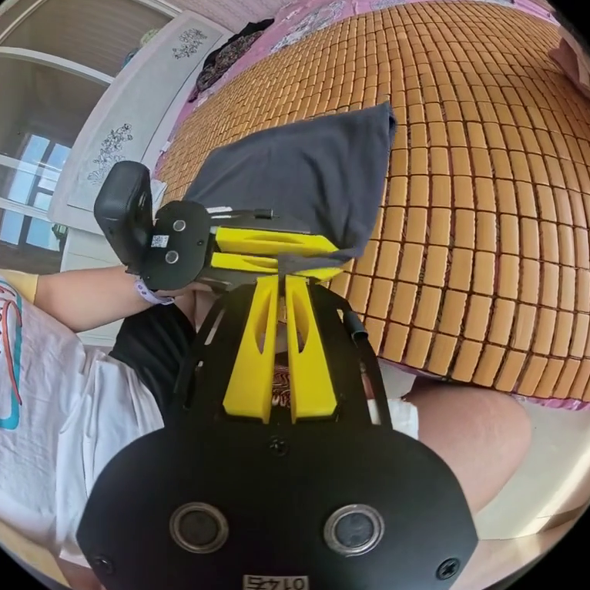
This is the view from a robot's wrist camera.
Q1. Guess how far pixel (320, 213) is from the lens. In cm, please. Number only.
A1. 23.7

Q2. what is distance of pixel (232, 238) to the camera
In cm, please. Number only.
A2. 15.7

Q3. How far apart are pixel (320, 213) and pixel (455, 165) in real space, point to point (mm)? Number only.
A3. 161

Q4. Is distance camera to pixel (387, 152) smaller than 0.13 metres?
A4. no

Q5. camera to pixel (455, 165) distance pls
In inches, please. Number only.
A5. 6.3

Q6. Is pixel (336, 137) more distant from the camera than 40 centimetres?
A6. no

